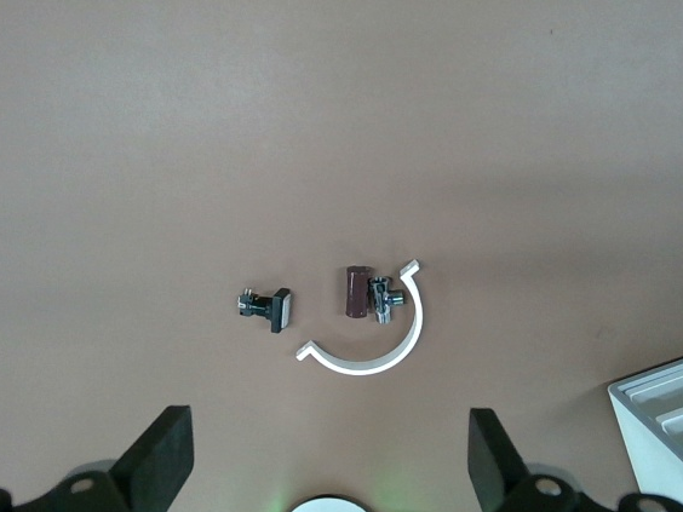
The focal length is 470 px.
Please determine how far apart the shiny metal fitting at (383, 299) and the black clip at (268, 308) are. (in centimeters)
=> 14.5 cm
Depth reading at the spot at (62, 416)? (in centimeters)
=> 67.4 cm
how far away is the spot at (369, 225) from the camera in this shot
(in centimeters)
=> 58.4 cm
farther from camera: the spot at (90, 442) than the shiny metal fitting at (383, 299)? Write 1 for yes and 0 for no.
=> 1
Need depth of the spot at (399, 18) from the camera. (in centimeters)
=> 52.2 cm
